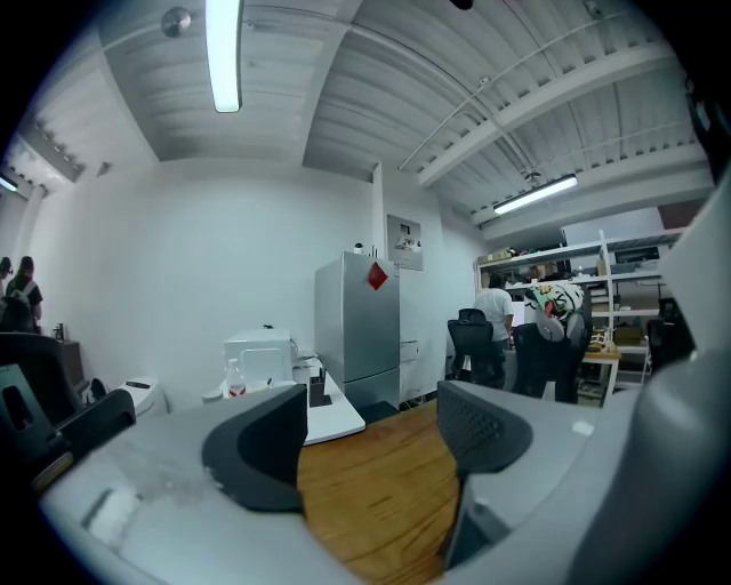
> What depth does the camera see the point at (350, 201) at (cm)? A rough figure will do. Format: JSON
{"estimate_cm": 174}
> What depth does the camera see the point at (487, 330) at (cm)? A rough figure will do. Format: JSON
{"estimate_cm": 139}
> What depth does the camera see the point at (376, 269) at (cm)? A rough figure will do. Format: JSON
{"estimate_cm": 118}
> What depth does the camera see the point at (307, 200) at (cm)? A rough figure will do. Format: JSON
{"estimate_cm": 152}
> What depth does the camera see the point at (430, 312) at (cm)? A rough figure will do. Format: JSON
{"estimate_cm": 189}
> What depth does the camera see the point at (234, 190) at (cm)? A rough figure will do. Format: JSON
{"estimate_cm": 121}
